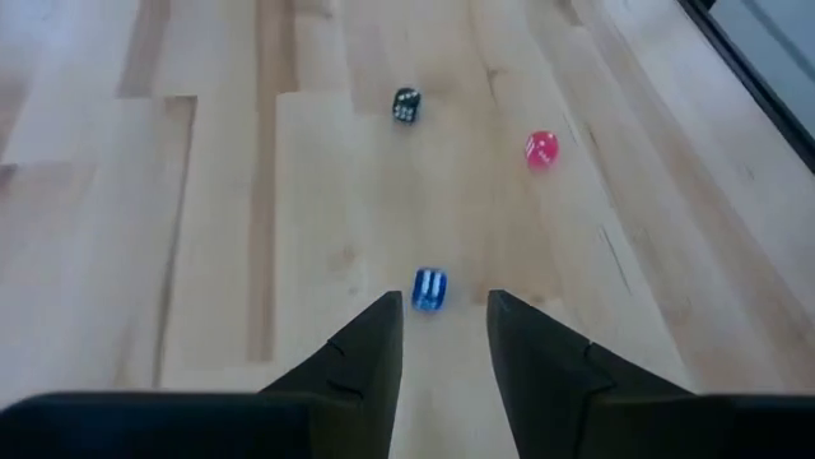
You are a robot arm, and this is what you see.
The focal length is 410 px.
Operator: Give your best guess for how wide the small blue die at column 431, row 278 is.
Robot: 1.3 centimeters.
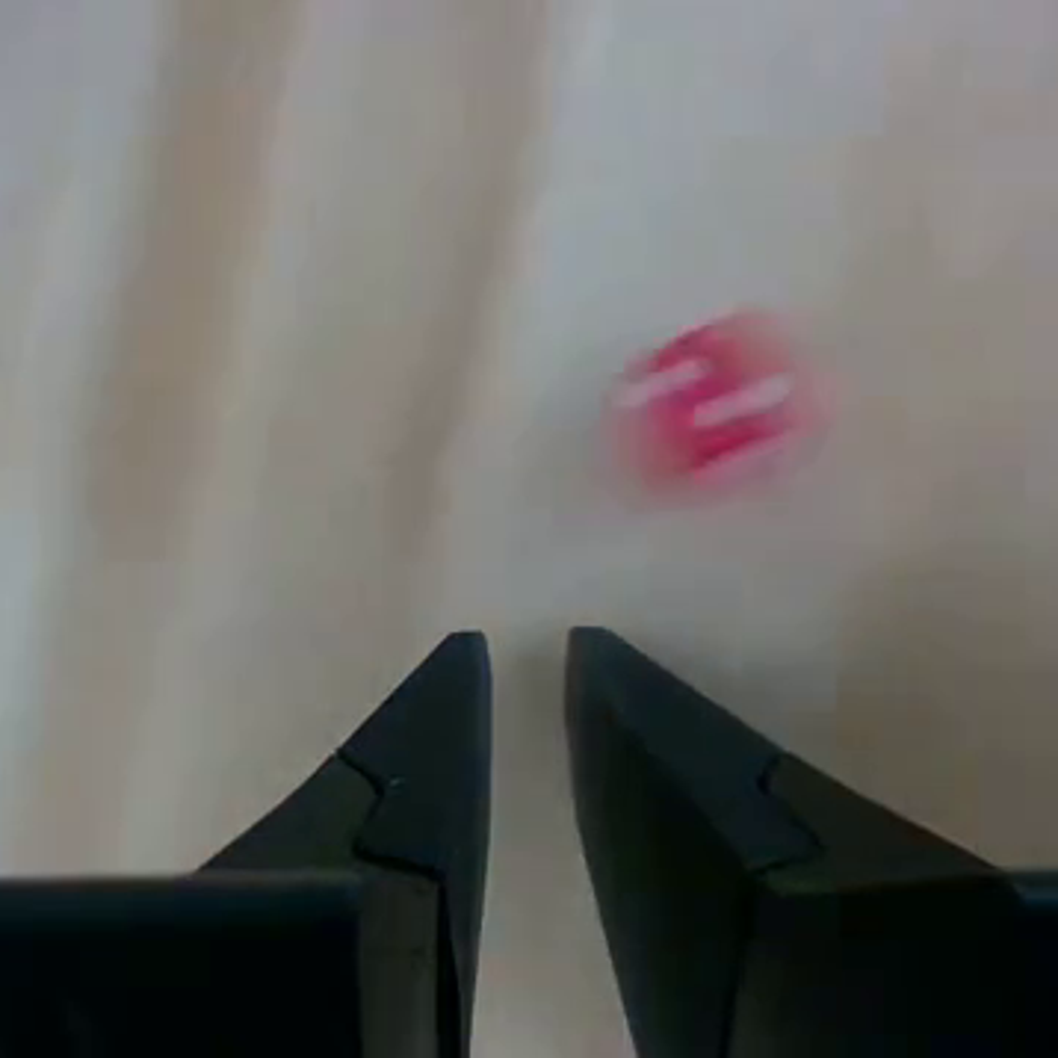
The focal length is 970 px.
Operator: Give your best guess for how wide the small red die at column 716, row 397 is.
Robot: 2.0 centimeters.
